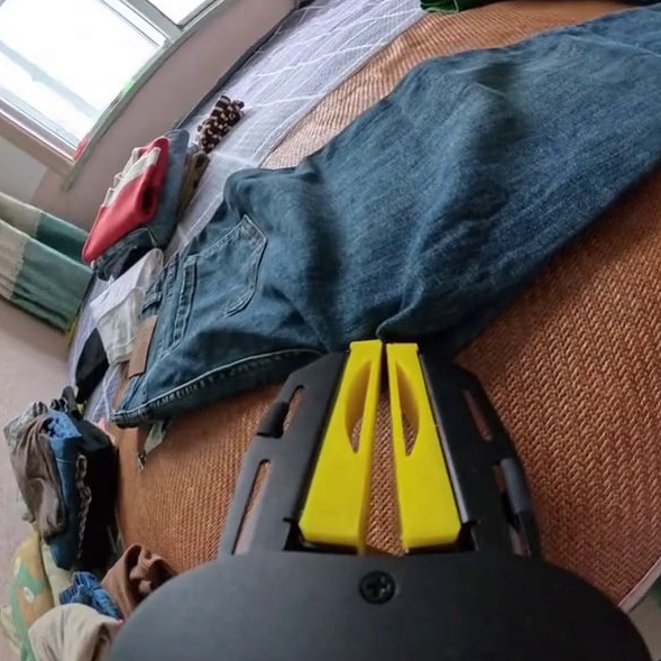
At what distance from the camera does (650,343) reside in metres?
0.158

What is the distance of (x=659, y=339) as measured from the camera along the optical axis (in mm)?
154

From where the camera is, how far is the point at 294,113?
0.783 metres

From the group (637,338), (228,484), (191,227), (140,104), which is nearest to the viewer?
(637,338)

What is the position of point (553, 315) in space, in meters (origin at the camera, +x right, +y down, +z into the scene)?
(0.179, -0.014, 0.214)

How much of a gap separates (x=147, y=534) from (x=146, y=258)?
0.675m

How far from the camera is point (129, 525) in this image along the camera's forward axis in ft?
1.692

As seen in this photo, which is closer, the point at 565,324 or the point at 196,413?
the point at 565,324

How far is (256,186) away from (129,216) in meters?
0.632

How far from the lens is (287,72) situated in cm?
113.2

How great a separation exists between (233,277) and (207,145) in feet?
3.205

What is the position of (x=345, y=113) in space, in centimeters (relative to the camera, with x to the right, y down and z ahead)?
(1.6, -46.8, 59.9)

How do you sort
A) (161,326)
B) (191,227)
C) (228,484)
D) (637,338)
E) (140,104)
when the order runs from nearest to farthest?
1. (637,338)
2. (228,484)
3. (161,326)
4. (191,227)
5. (140,104)

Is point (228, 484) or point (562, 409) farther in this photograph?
point (228, 484)

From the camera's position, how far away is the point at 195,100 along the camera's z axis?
2081 millimetres

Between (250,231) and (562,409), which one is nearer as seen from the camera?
(562,409)

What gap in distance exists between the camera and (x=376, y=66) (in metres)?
0.643

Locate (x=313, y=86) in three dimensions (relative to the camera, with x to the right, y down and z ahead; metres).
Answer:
(-0.080, -0.749, 0.822)

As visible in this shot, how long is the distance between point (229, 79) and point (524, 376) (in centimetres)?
291.9

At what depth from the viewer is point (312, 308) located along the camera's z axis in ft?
0.958

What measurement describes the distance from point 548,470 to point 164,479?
0.549m

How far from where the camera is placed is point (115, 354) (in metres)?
0.764

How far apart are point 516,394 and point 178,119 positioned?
115.08 inches
